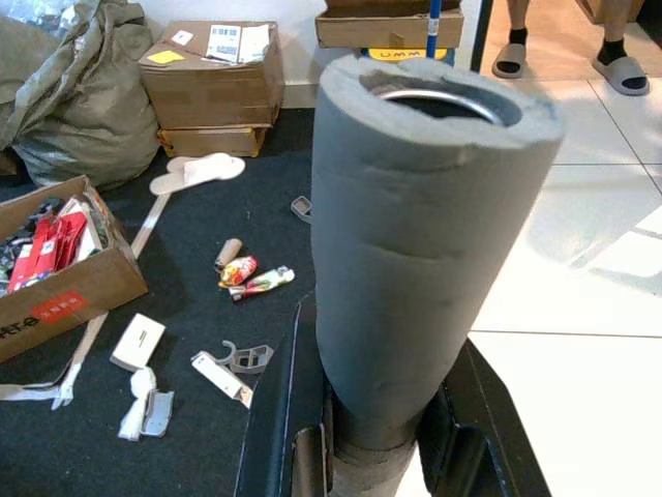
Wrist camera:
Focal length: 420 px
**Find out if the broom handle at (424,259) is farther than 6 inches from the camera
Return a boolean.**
false

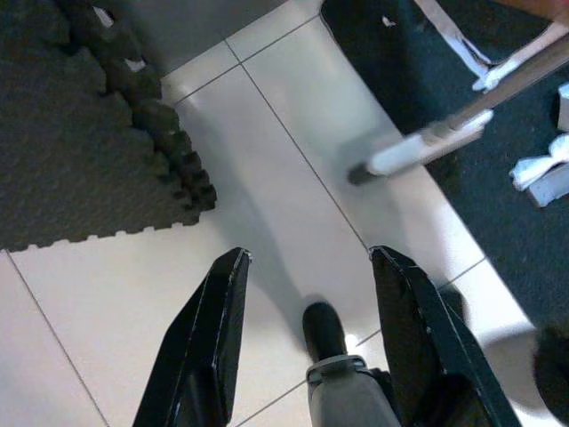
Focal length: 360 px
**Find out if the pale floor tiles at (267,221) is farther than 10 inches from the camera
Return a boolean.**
true

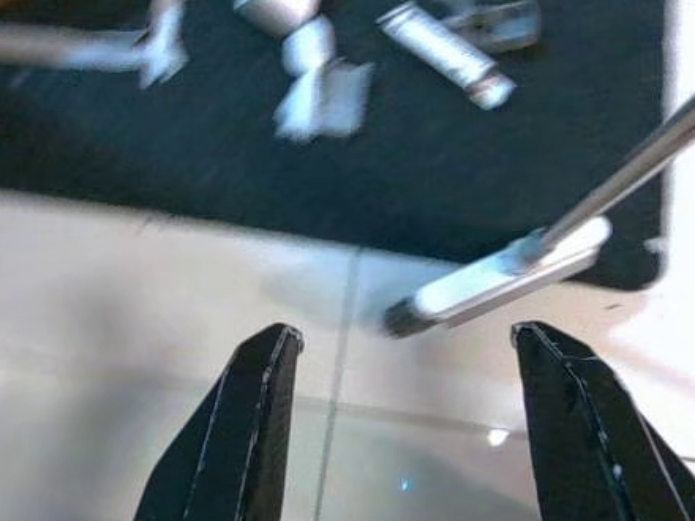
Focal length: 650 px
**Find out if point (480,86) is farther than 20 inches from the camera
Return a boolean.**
true

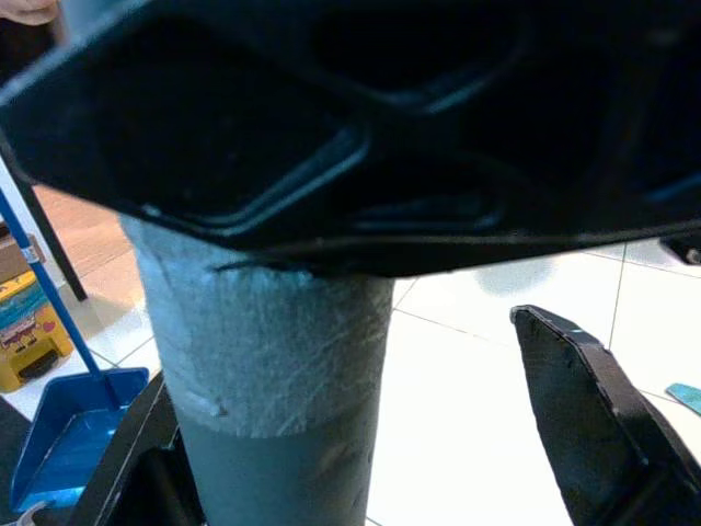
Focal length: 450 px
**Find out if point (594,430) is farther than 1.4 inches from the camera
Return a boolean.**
true

